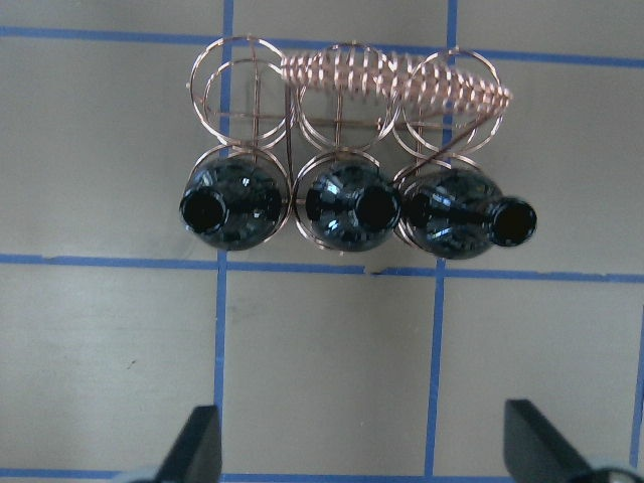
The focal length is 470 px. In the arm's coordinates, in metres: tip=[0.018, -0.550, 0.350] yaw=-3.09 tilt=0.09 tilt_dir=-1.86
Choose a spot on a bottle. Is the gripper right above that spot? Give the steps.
Bottle: pixel (457, 213)
Where the gripper would land: (326, 293)
Gap right in the image ~ 0.087 m
Gap up in the image ~ 0.077 m
Image right, in the arm's axes = (cos(yaw), sin(yaw)) = (cos(-3.09), sin(-3.09)) = (-0.999, -0.052)
Image up, in the arm's axes = (-sin(yaw), cos(yaw)) = (0.052, -0.999)
Move = gap right * image right + gap up * image up = 0.087 * (-0.999, -0.052) + 0.077 * (0.052, -0.999) = (-0.083, -0.081) m
New position = tip + move = (0.018, -0.550) + (-0.083, -0.081) = (-0.065, -0.631) m
Distance to move = sqrt((-0.083)**2 + (-0.081)**2) = 0.116 m
Lined up (within 0.02 m)? 0.116 >= 0.02, so no
